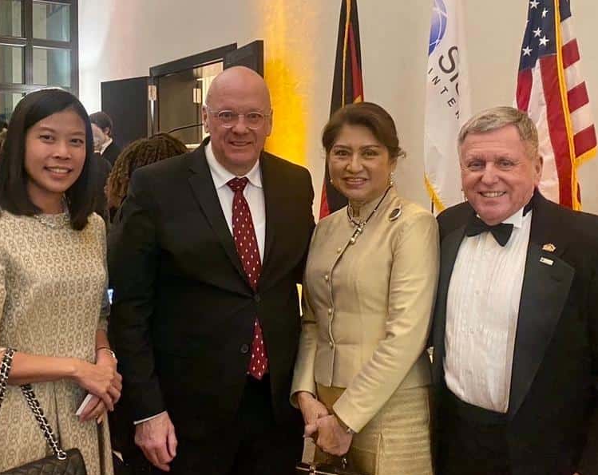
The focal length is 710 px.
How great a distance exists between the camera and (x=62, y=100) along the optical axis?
1706 mm

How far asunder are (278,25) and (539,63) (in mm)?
3290

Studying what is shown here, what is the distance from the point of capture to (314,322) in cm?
200

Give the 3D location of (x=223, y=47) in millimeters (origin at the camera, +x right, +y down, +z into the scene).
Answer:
(-707, -1772, 6661)

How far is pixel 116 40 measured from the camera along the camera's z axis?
9013mm

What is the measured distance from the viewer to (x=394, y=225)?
1.84 metres

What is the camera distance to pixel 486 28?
3.94 m

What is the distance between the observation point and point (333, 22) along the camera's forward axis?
5242mm

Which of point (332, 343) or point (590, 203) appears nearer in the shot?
point (332, 343)

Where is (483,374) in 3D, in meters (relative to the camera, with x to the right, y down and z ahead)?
(0.43, 0.32, 1.66)

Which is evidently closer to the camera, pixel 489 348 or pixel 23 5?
pixel 489 348

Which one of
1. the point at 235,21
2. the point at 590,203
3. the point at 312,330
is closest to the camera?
the point at 312,330

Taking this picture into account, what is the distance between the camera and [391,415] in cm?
182

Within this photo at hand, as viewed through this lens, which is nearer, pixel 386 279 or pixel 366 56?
pixel 386 279

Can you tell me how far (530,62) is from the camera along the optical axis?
10.0ft

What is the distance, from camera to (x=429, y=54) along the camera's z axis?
142 inches

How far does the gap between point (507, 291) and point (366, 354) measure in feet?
1.30

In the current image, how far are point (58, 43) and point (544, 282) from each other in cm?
988

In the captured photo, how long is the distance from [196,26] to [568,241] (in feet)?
20.1

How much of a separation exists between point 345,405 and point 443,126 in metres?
2.13

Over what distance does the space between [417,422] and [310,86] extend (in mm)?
4056

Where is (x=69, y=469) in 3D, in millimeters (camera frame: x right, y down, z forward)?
(-528, 535, 1648)

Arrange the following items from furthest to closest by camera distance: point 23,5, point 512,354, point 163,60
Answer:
point 23,5 > point 163,60 > point 512,354
